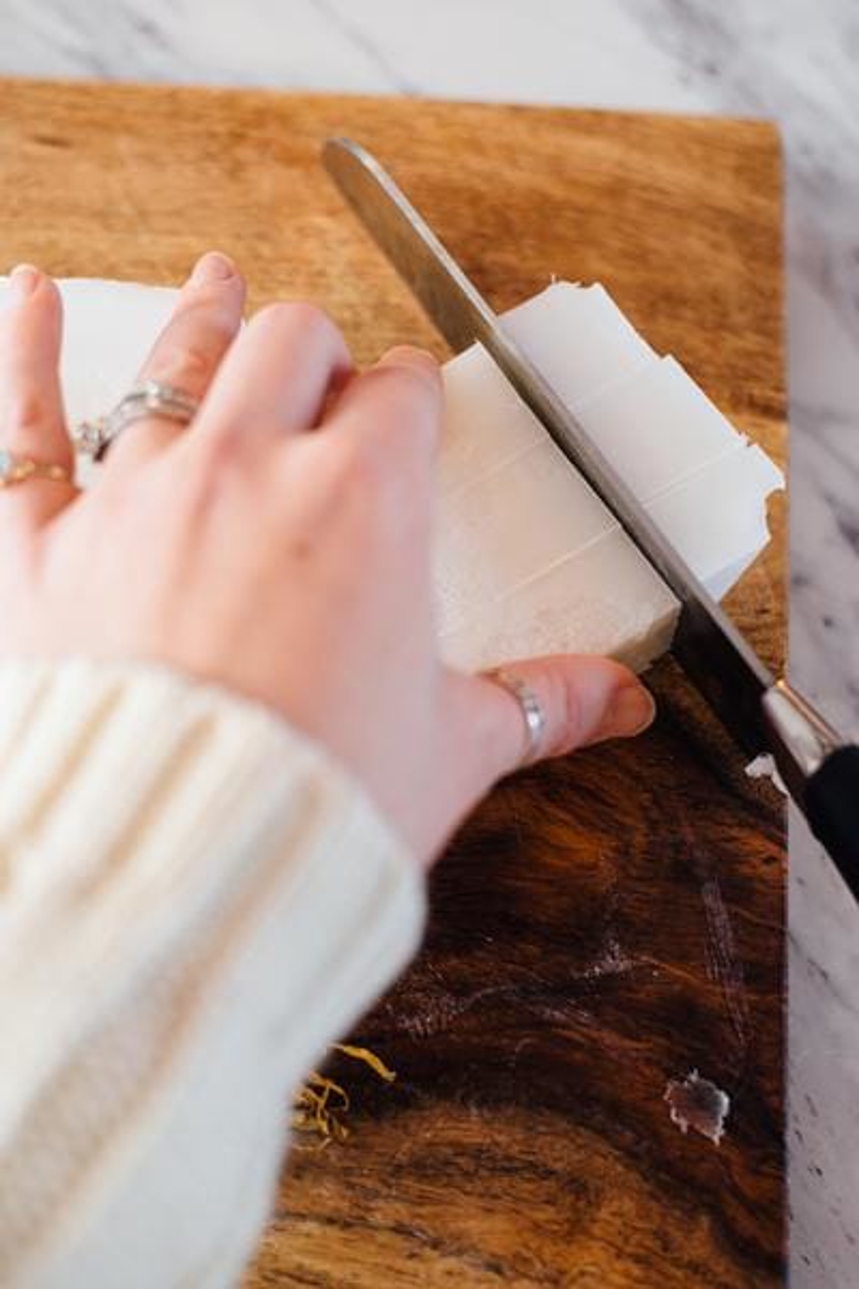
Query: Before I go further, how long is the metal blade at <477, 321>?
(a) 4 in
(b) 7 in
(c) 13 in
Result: b
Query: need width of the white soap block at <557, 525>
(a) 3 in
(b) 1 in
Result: a
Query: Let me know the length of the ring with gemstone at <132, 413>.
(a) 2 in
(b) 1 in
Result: b
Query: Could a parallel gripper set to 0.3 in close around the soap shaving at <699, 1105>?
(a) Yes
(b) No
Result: b
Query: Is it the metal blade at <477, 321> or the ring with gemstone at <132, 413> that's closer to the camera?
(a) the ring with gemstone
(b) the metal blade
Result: a
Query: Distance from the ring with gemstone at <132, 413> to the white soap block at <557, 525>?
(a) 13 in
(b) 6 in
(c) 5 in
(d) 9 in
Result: c
